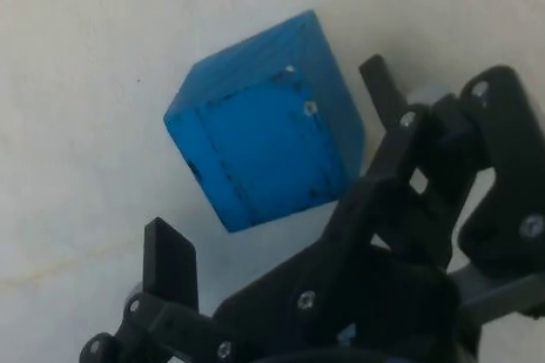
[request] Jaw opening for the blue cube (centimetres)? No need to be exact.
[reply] ~6 centimeters
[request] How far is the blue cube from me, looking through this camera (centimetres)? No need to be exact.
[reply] ~23 centimeters
